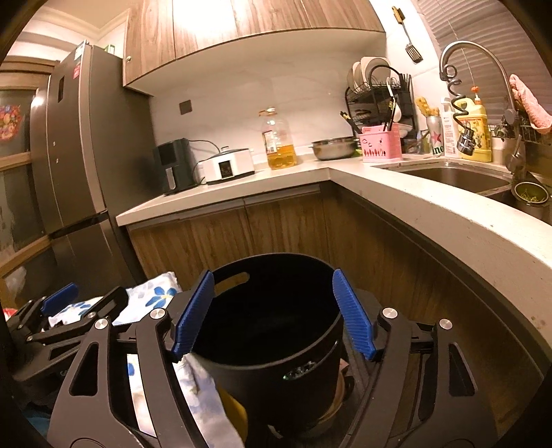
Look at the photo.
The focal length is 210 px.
1. what is distance of pixel (227, 173) to the camera
98.1 cm
2. what is distance of pixel (231, 211) to the camera
80.3 cm
3. what is distance of pixel (211, 103) to the camera
116.9 cm
4. what is distance of pixel (325, 94) to the camera
114.7 cm
5. what is distance of pixel (384, 179) to the camera
35.6 cm
6. what is distance of pixel (276, 220) to the camera
81.3 cm
7. What's the distance from my viewpoint to pixel (304, 71)?
109.7 cm
8. How far is pixel (304, 71) away from pixel (211, 103)?
63.9 cm
